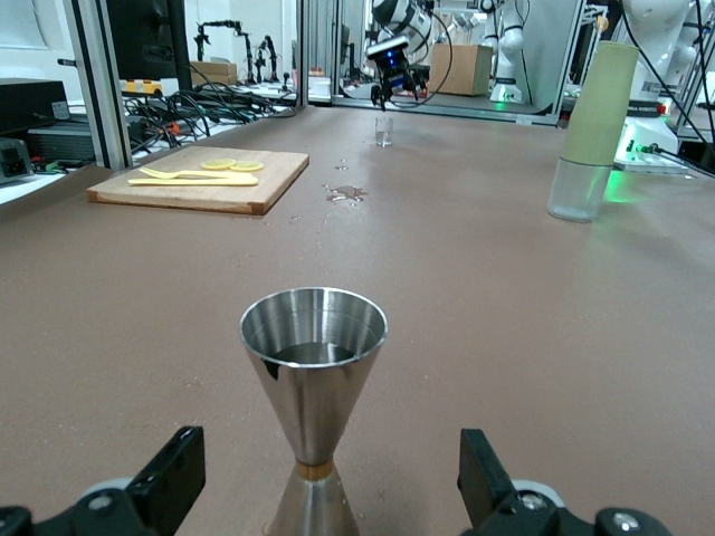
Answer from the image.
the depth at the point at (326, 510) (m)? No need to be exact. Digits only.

0.17

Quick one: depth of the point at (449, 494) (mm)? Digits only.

215

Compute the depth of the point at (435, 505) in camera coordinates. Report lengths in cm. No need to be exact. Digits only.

21

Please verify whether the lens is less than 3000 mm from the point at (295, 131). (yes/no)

yes

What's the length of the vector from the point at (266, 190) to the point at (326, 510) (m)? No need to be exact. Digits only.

0.50

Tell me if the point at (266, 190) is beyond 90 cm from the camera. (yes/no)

no

